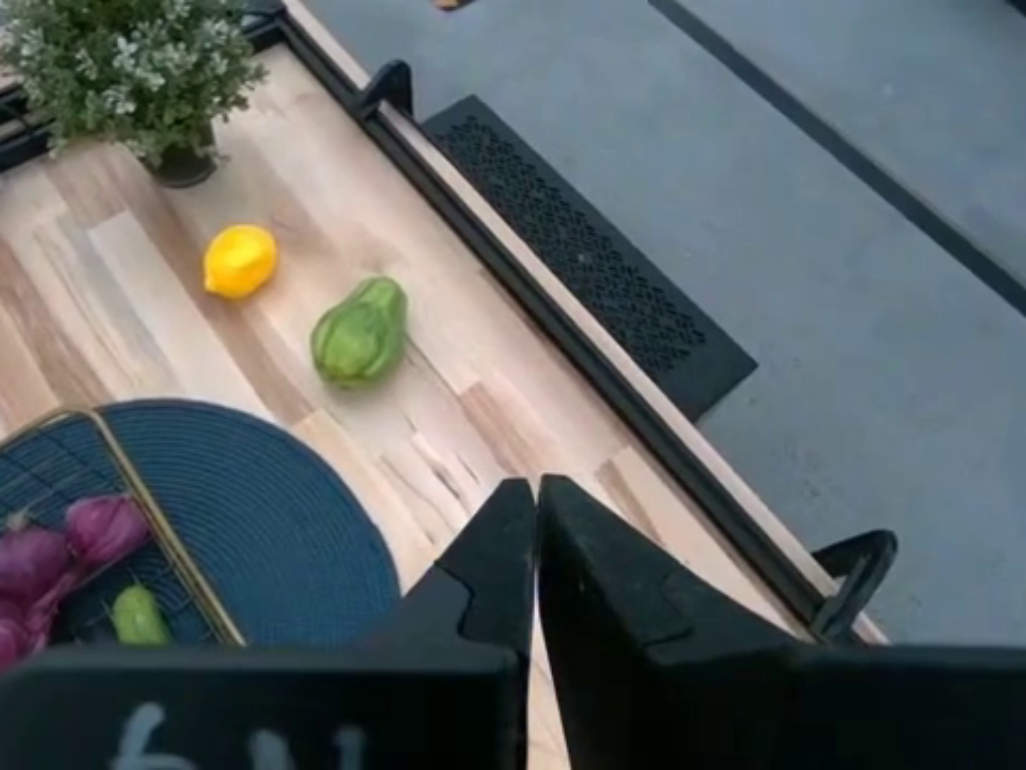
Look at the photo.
Please, the length of the green pepper at (358, 332)? -> 96 millimetres
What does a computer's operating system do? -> It manages the computer's hardware and lets other programs run.
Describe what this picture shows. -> A dark gripper points down at a wooden surface with a yellow lemon, a green pear-shaped vegetable or fruit, a potted plant, and a wire basket of purple onions and something green on a round blue mat.
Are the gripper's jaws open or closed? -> The gripper's jaws are closed or very nearly closed.
What's the grasp width for the yellow fruit at (240, 259)? -> 62 millimetres
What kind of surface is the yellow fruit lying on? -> A light wooden tabletop.
